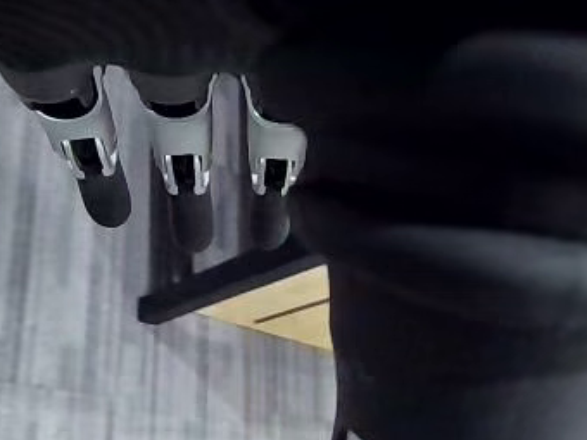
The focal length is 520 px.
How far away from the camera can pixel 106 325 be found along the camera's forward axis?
72.3cm

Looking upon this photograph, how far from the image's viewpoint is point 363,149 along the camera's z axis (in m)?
0.054

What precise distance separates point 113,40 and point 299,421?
962mm

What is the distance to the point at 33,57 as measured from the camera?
98 mm

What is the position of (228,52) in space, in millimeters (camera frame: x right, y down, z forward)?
(-8, -19, 66)

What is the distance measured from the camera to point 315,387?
1.011 metres

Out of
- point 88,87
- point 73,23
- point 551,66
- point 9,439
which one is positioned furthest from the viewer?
point 9,439

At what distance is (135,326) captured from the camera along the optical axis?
2.487ft

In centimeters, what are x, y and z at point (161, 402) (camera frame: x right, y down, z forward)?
(-19.7, 27.2, 74.2)

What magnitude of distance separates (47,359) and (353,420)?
68.2cm

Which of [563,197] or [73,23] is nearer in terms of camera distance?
[563,197]

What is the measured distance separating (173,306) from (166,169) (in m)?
0.608

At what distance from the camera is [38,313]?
66.0 centimetres

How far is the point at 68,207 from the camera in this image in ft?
2.452

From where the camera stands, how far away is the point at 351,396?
2.49 inches

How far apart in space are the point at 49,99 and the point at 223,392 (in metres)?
0.785

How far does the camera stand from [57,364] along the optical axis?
652 mm

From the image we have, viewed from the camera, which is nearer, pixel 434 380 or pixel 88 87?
pixel 434 380

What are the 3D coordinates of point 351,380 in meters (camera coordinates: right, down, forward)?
(0.007, 0.020, 0.063)

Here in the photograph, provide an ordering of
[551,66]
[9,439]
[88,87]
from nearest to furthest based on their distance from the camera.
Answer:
[551,66] < [88,87] < [9,439]

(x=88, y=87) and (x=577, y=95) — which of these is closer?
(x=577, y=95)

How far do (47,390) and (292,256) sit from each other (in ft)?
1.157

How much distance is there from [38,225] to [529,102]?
2.480 feet
